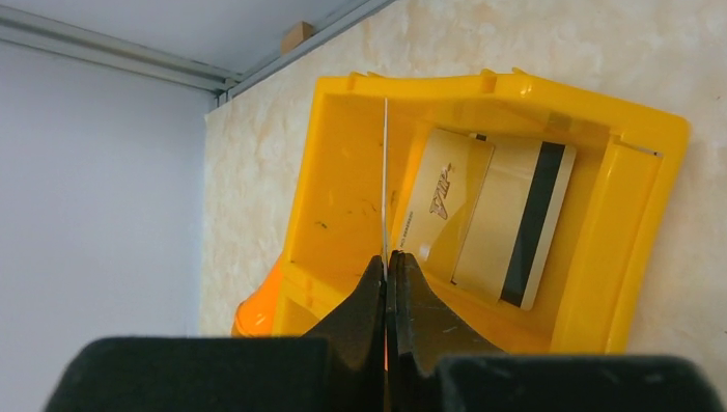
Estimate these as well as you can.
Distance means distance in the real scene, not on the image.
Point (391, 170) lies at a distance from point (630, 194) of about 165mm.
The scene depth at point (114, 275) is 562mm.
Measured from the camera, the farther of point (391, 170) and point (509, 100) is point (391, 170).
From where the picture was taken, point (665, 51) is about 187mm away.
Point (630, 194) has a depth from the camera of 159mm.
Between point (648, 344) and point (18, 323), the one that comes first in depth is point (648, 344).
